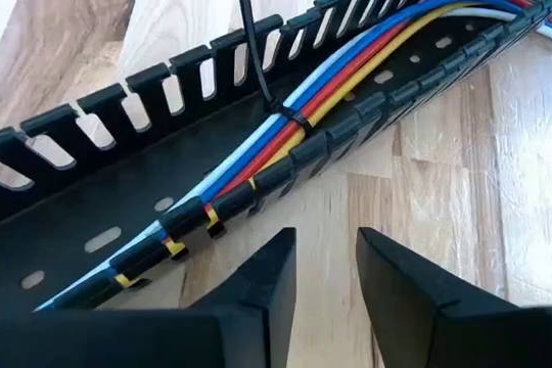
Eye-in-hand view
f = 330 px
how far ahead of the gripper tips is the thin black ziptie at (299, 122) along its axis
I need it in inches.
~1.2 in

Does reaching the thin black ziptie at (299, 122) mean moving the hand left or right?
Left

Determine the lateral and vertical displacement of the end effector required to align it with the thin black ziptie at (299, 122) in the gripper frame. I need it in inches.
0.4 in left, then 1.4 in up

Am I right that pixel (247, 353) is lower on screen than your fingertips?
Yes

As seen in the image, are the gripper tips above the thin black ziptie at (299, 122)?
No

